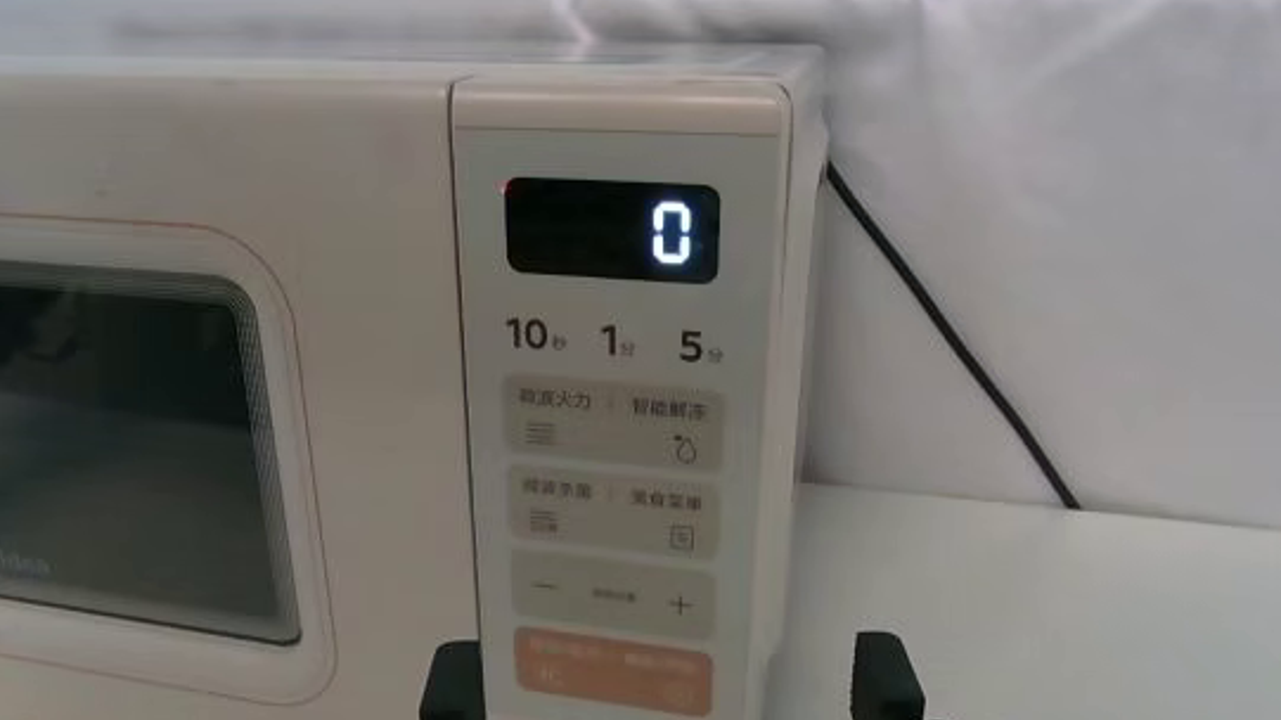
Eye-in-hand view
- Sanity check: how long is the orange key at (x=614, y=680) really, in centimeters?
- Roughly 5.8 centimeters
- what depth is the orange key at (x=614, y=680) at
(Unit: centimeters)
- Roughly 26.9 centimeters
